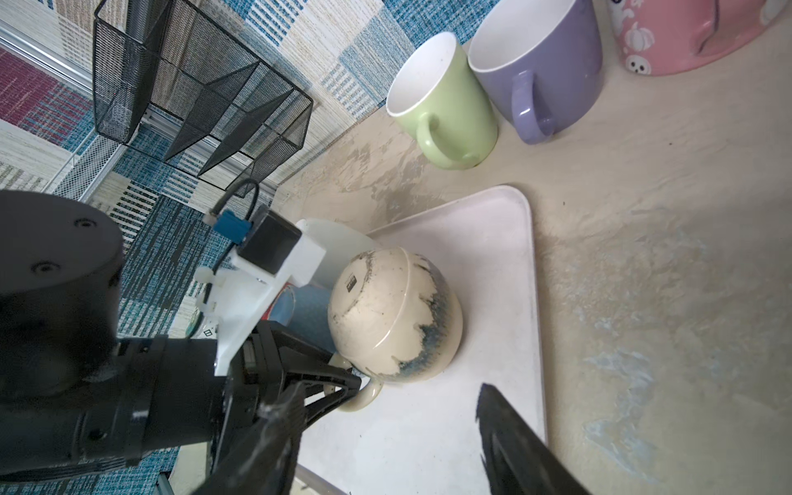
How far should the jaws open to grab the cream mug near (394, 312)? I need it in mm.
I'd estimate 102 mm.
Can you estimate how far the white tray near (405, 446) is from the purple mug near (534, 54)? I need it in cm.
About 30.1 cm apart.
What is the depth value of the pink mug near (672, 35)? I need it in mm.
That's 177 mm.
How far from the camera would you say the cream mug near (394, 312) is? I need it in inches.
That's 7.5 in.
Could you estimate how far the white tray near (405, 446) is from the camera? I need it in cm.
About 23.9 cm.
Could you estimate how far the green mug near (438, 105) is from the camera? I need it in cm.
Around 24.4 cm.
